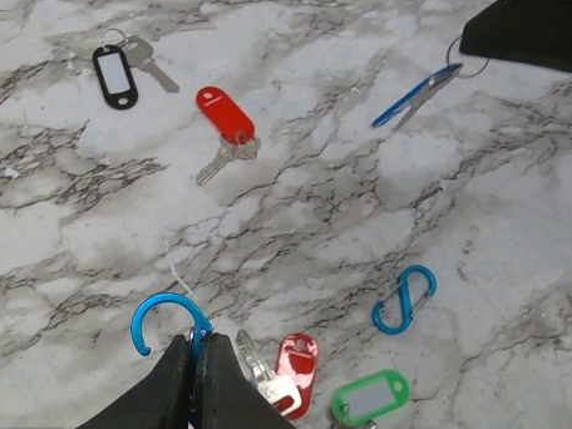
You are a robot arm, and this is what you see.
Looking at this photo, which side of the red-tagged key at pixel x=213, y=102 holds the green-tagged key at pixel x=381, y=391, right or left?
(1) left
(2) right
(2)
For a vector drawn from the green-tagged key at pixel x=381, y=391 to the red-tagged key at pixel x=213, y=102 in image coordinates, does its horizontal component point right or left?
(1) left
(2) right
(1)
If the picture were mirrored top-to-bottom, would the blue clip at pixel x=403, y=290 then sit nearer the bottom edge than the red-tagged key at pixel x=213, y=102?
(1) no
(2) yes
(1)
